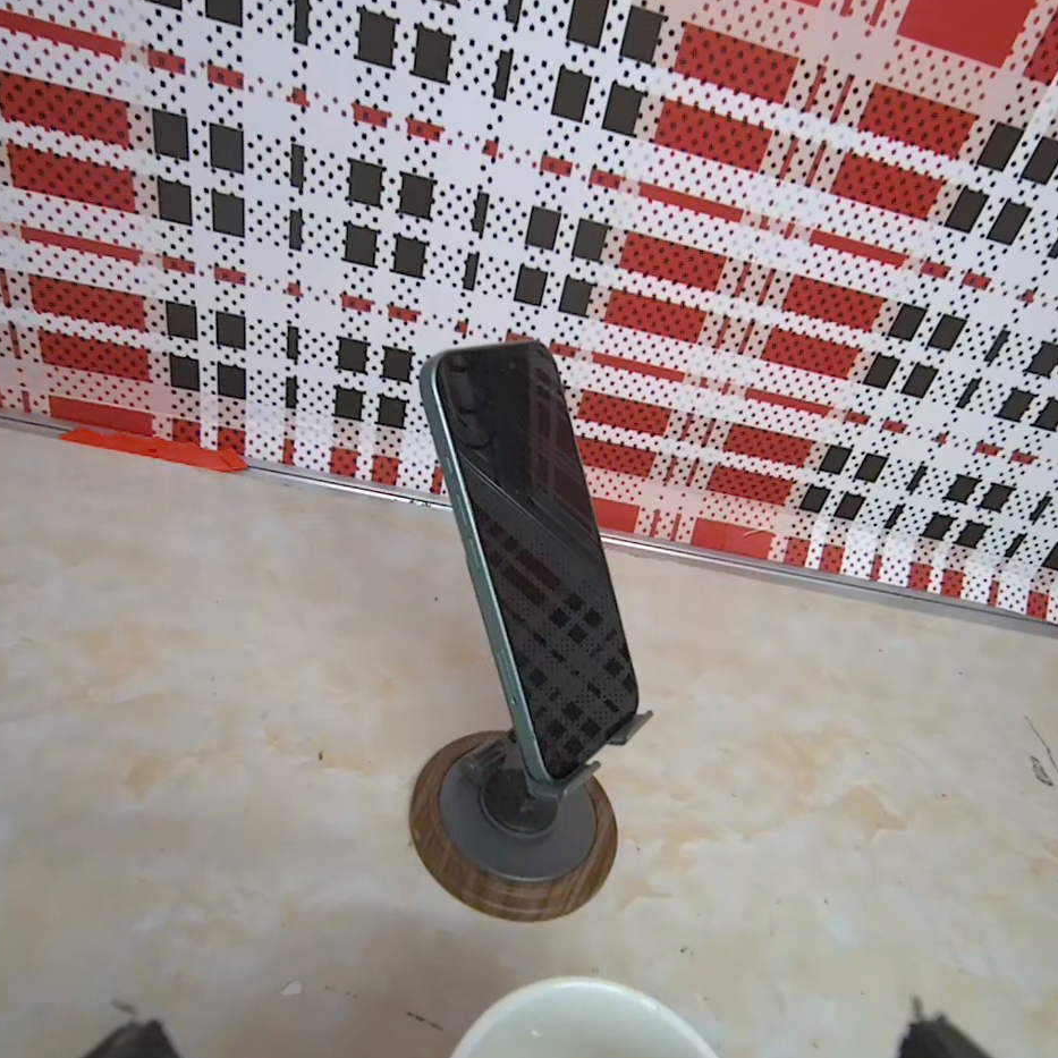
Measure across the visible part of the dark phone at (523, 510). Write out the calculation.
Actual size ≈ 14.6 cm
Edges: (483, 347), (587, 761)
Apparent size = √((587 − 483)² + (761 − 347)²) = 427 px
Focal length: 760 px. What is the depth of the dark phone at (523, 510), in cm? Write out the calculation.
Depth = focal length × actual size ÷ apparent size = 760 × 14.6 ÷ 427 = 26.0 cm
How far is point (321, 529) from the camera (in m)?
0.480
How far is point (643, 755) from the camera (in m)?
0.398
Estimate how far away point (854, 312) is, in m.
0.517
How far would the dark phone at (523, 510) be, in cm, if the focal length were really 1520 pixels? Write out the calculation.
Depth = focal length × actual size ÷ apparent size = 1520 × 14.6 ÷ 427 = 52.0 cm
